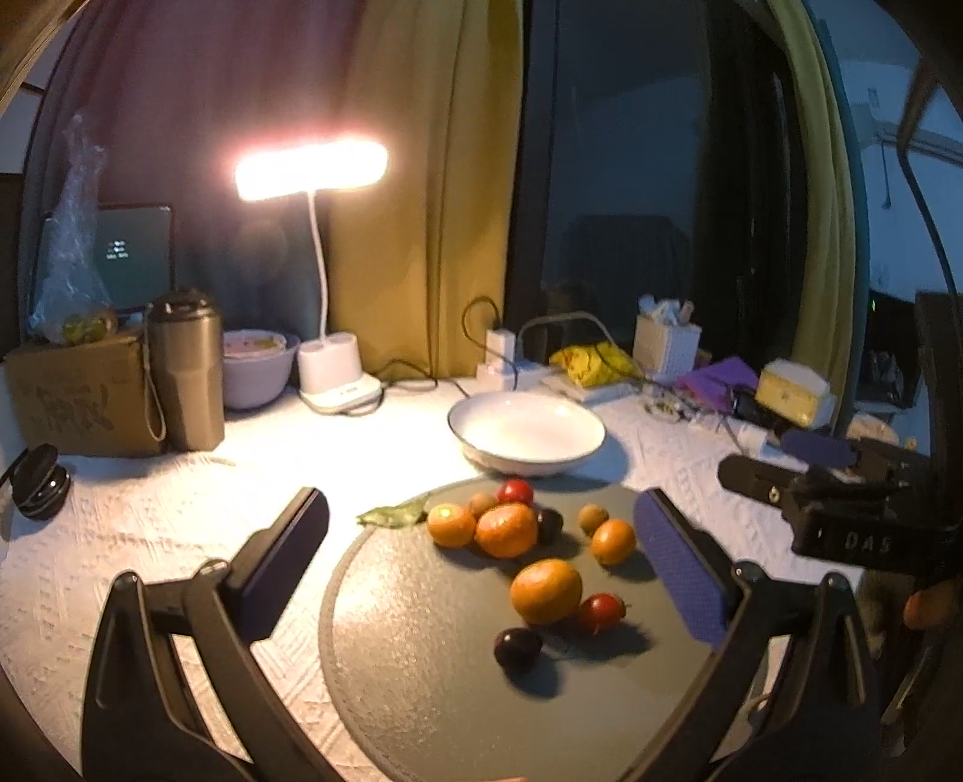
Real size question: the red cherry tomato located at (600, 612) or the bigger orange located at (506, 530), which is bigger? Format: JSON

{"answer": "bigger orange"}

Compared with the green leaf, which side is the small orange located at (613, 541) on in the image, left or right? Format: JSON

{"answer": "right"}

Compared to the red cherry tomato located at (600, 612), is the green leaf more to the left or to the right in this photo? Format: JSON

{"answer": "left"}

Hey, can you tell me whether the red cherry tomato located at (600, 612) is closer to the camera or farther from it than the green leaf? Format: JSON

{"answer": "closer"}

